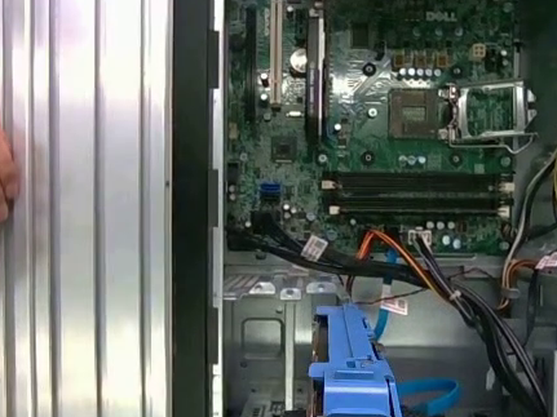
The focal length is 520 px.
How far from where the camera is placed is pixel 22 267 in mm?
464

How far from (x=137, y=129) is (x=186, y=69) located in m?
0.196

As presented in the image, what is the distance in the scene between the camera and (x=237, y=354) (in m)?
0.447

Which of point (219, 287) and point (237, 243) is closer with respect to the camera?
point (219, 287)

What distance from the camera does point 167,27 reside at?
46.6 centimetres

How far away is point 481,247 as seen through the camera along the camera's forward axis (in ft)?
1.397

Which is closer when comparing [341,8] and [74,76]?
[341,8]

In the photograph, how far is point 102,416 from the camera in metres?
0.459

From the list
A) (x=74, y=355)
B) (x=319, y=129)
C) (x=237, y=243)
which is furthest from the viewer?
(x=74, y=355)

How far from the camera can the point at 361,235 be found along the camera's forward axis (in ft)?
1.391

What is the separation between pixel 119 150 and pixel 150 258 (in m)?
0.099

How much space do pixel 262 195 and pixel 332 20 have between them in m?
0.160

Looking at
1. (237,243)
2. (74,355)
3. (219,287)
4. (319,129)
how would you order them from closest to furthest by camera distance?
(219,287) < (319,129) < (237,243) < (74,355)

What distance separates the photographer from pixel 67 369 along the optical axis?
45.9 centimetres

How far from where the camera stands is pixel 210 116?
28.3cm

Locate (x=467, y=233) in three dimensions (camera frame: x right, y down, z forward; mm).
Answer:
(160, 21, 425)

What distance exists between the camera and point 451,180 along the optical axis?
0.423 metres

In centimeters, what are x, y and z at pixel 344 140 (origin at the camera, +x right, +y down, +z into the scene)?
(5.6, -5.7, 43.3)

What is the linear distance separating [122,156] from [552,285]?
0.365 meters

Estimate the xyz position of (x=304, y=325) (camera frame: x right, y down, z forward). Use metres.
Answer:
(0.023, 0.103, 0.444)

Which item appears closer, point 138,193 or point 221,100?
point 221,100

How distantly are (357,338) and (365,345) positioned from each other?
10 millimetres

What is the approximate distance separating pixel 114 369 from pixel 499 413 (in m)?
0.344
